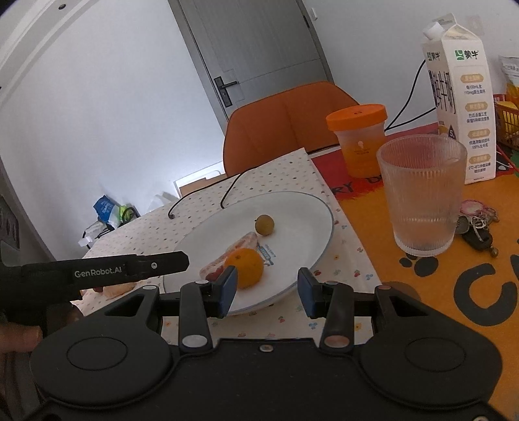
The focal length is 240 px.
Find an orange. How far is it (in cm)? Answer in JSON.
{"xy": [247, 260], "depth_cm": 23.9}
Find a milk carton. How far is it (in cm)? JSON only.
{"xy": [451, 85], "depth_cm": 19.6}
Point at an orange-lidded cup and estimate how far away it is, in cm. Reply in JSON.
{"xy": [357, 126], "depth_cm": 32.6}
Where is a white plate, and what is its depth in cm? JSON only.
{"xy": [298, 242], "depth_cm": 27.9}
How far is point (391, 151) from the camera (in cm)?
21.1
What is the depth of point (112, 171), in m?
1.757
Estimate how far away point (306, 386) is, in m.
0.042
